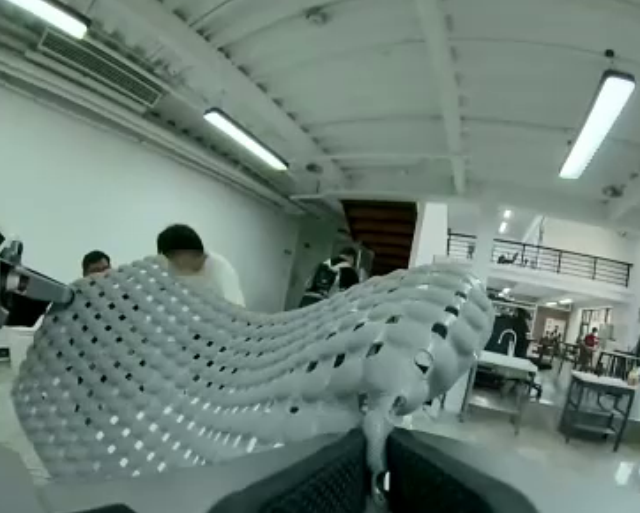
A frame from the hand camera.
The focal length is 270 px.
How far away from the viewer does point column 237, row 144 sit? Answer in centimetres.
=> 344.1 centimetres.
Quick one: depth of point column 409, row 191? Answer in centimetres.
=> 325.5 centimetres.
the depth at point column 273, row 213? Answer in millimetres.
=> 4729 millimetres.
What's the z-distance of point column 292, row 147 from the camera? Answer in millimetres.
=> 3109 millimetres.
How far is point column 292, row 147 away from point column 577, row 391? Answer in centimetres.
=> 422.0 centimetres.
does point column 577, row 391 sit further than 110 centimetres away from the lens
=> Yes.
